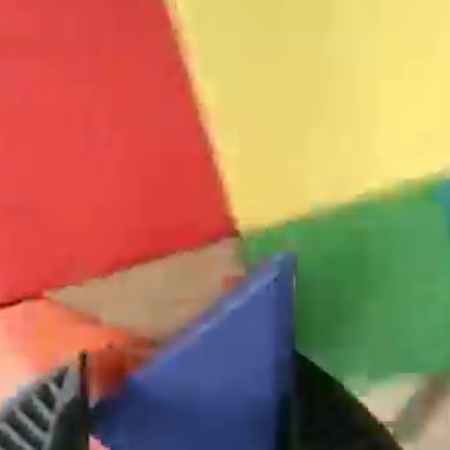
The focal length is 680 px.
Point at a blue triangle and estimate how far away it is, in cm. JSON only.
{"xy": [193, 421], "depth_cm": 12.1}
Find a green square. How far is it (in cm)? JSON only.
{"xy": [378, 285], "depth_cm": 13.0}
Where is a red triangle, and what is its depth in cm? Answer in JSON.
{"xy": [71, 171], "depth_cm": 12.2}
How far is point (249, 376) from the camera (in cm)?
11.7
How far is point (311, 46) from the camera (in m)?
0.114
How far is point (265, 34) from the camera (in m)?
0.113
